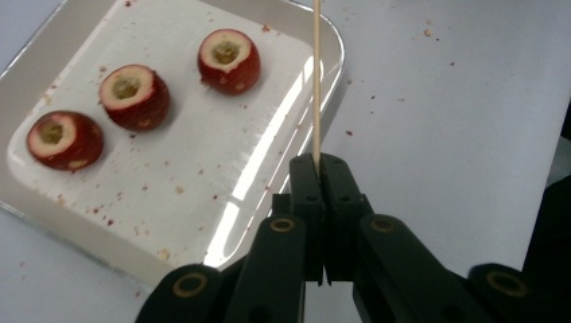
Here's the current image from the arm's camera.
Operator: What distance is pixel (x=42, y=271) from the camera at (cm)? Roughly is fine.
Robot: 14 cm.
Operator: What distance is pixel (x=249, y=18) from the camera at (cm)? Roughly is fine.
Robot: 17 cm.
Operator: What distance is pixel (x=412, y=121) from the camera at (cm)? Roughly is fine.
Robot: 15 cm.
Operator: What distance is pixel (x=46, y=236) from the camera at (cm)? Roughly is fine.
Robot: 14 cm.
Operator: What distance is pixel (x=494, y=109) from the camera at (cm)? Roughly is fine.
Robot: 15 cm.
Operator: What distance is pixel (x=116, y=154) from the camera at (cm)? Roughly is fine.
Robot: 15 cm.
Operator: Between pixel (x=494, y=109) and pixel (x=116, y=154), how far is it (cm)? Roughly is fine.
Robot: 20 cm.
